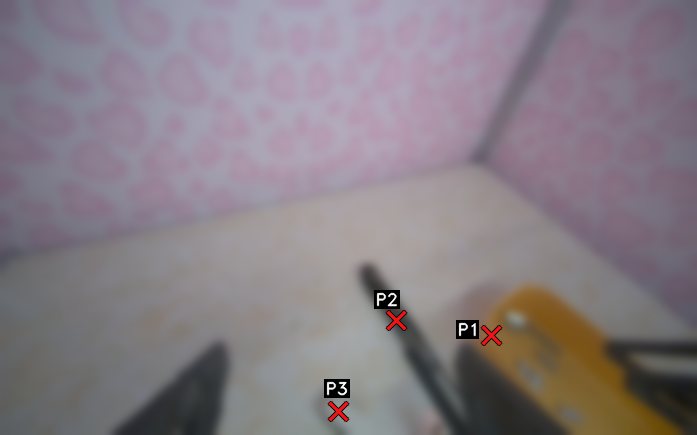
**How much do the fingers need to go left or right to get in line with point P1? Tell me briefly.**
21.1 cm to the right, more or less.

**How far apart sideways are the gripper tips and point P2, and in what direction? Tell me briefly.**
Estimate: 9.3 cm to the right.

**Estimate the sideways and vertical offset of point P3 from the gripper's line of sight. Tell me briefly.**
About 0.2 cm to the right and 26.5 cm down.

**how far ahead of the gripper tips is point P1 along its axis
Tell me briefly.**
16.6 cm forward.

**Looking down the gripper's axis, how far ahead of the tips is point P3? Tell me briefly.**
11.5 cm forward.

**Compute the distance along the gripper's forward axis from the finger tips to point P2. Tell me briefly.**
It's 20.9 cm.

